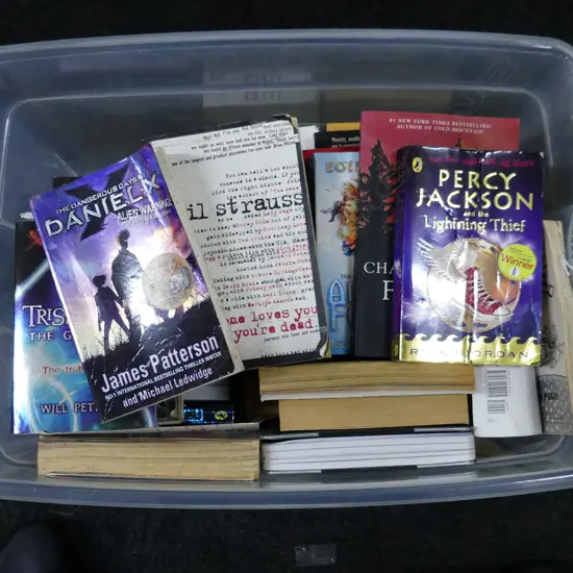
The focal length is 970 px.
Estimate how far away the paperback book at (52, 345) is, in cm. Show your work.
Edge pixels: (31, 216), (31, 434)
Real size ≈ 20.5 cm
Apparent size = 434 - 216 = 218 px
Depth = focal length * real size / apparent size = 970 * 20.5 / 218 = 91.2 cm
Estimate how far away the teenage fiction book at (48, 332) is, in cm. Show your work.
Edge pixels: (31, 216), (31, 434)
Real size ≈ 20.5 cm
Apparent size = 434 - 216 = 218 px
Depth = focal length * real size / apparent size = 970 * 20.5 / 218 = 91.2 cm
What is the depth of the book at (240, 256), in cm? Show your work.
Edge pixels: (225, 127), (270, 364)
Real size ≈ 22.8 cm
Apparent size = sqrt((270 - 225)^2 + (364 - 127)^2) = 241 px
Depth = focal length * real size / apparent size = 970 * 22.8 / 241 = 91.8 cm
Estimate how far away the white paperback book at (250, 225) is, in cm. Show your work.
Edge pixels: (225, 127), (273, 365)
Real size ≈ 22.9 cm
Apparent size = sqrt((273 - 225)^2 + (365 - 127)^2) = 243 px
Depth = focal length * real size / apparent size = 970 * 22.9 / 243 = 91.4 cm
